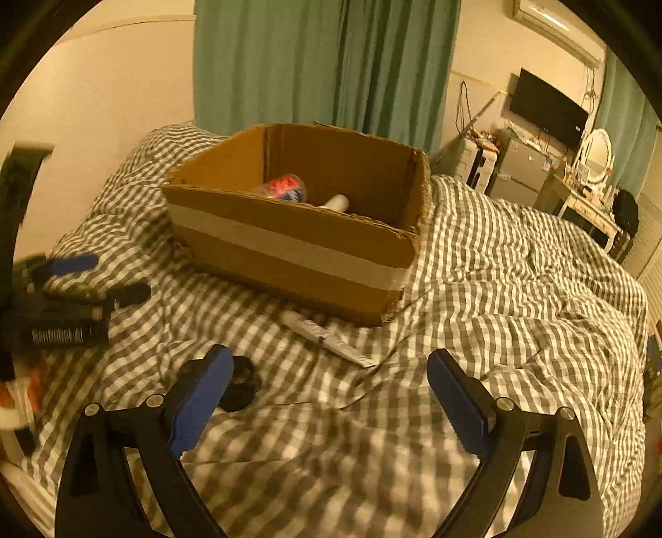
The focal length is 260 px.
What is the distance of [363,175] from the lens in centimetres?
39.3

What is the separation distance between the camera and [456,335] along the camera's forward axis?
267 millimetres

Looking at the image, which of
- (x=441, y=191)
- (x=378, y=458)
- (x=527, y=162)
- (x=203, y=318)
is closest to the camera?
(x=378, y=458)

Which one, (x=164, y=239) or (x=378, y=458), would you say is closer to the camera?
(x=378, y=458)

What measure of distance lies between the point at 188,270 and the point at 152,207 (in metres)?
0.125

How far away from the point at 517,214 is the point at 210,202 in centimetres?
70.4

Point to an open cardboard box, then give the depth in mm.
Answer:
[290,253], 236 mm

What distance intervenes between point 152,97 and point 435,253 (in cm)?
91.8

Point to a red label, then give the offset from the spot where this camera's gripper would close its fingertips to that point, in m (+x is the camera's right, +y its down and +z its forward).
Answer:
[284, 186], offset (-0.075, -0.179, 0.251)

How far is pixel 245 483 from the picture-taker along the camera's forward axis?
0.389 feet

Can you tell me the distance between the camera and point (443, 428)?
15.7cm

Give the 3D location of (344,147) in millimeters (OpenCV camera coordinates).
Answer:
(21, -208, 371)

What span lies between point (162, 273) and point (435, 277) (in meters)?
0.395

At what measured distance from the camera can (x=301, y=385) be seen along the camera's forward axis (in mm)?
232

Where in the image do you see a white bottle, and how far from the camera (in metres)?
(337, 202), 0.416 metres

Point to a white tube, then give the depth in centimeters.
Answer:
(327,337), 25.1 centimeters

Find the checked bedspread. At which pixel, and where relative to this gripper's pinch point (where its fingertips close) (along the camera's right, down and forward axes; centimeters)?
[517, 290], offset (30.4, -1.6, 20.8)

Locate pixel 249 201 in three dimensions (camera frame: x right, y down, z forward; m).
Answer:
(-0.070, -0.065, 0.206)

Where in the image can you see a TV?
(546, 108)

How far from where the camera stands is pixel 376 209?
1.395 ft

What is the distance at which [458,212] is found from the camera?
1.481ft

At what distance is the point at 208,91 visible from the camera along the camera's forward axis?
2.557ft

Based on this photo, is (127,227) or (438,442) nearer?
(438,442)
